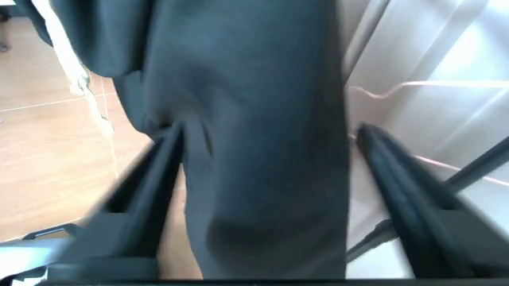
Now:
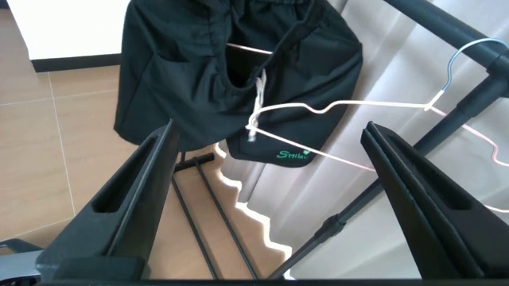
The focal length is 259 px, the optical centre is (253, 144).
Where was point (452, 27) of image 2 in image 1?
out of view
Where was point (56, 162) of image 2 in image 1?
[106, 154]
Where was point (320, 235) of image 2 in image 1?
[370, 238]
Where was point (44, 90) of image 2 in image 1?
[96, 87]
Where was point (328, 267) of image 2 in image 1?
[374, 271]
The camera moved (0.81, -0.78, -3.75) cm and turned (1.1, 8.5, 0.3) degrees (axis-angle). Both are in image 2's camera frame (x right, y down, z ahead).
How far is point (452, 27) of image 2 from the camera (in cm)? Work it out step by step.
Match in image 1: out of view, so can't triangulate
Depth by eye: about 27.6 cm
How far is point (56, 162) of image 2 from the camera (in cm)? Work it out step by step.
Match in image 1: (106, 154)
Lens distortion: small
With the camera's turn undone = (106, 154) rotated by (-1.1, -8.5, -0.3) degrees = (50, 161)
Parallax in x = 50 - 56 = -6 px, too small to triangulate
Depth by eye: about 126.2 cm
